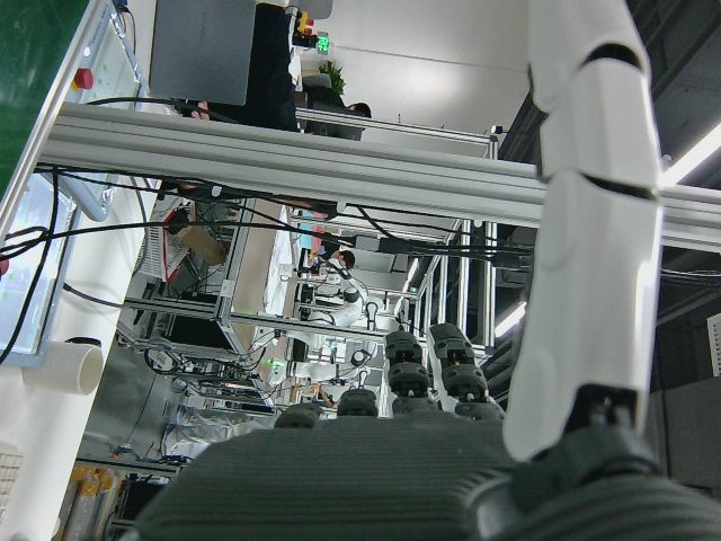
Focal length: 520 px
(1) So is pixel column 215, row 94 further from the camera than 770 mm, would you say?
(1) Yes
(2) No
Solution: 1
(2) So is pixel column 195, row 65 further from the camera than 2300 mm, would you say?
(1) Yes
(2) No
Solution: 2
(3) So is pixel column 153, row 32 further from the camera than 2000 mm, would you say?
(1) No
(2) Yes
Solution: 1
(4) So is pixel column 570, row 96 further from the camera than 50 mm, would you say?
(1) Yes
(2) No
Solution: 1
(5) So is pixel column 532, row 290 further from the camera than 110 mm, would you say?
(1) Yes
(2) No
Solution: 2
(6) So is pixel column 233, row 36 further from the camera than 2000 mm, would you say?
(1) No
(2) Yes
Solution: 1
